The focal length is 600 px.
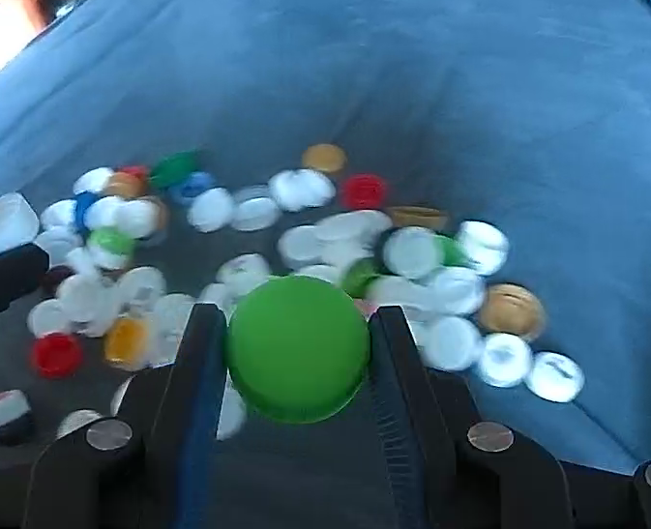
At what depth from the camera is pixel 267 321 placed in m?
0.114

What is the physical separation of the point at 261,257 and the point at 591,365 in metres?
0.221

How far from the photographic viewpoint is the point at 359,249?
0.371m

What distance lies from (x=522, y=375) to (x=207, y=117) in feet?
1.159

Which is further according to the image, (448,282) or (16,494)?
(448,282)

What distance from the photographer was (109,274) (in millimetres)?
389

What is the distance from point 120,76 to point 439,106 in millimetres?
330

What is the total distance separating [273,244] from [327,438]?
151mm

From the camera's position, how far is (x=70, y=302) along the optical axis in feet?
1.200

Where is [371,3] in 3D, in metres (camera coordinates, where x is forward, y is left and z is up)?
(0.639, -0.057, 0.299)

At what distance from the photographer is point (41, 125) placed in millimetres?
531

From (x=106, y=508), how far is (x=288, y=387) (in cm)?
4.5

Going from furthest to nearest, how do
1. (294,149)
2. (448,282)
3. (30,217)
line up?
(294,149), (448,282), (30,217)

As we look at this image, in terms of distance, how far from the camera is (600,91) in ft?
1.677

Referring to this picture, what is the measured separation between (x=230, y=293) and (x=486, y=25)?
43.2 cm

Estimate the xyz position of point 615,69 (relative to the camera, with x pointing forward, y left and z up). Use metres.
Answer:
(0.531, -0.300, 0.187)

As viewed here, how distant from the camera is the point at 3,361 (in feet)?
1.162

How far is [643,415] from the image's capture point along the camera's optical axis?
31.1cm

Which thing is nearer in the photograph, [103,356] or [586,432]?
[586,432]

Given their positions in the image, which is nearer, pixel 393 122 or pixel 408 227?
pixel 408 227

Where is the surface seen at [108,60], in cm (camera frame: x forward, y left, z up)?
(60.3, 24.2, 22.3)

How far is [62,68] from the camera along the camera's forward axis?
0.596m

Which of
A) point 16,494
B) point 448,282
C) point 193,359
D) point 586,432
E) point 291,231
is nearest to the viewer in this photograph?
point 16,494
